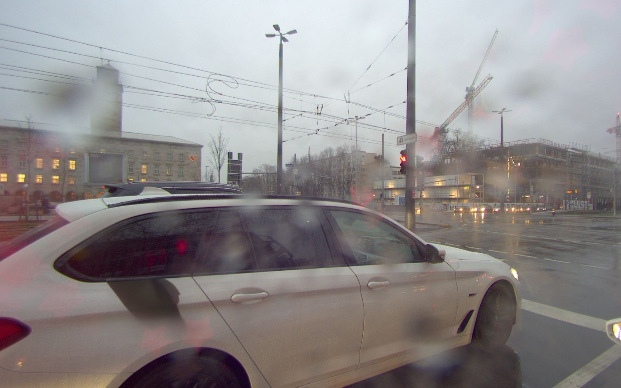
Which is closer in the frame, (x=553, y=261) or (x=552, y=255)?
(x=553, y=261)

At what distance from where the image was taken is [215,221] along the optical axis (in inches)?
80.3

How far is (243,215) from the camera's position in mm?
2118

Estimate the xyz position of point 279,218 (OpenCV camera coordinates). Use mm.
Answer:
(-240, 155, 2314)

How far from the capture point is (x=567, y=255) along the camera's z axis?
7.97 meters

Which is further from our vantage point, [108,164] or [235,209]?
[108,164]

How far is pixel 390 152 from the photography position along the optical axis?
15.1 meters

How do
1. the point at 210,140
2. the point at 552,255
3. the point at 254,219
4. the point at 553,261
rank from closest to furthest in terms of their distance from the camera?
1. the point at 254,219
2. the point at 553,261
3. the point at 552,255
4. the point at 210,140

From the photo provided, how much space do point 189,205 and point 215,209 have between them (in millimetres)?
167

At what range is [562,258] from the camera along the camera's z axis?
7727 mm

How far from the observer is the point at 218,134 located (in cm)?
2185

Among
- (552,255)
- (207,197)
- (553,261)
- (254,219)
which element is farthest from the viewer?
(552,255)

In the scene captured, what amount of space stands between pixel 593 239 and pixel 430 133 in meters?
6.95

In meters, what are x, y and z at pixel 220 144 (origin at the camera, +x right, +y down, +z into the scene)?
(-6.33, -3.45, 21.90)

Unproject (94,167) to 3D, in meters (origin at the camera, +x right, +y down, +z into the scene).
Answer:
(-31.61, -4.00, 46.05)

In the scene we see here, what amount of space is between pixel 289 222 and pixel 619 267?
8268 millimetres

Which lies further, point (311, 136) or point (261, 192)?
point (311, 136)

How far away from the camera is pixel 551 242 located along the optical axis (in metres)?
10.6

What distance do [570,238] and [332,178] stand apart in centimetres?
4274

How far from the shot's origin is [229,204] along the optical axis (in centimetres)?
206

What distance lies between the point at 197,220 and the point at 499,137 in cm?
5336

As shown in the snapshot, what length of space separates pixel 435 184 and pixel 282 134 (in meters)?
65.7

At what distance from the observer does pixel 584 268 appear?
690 centimetres
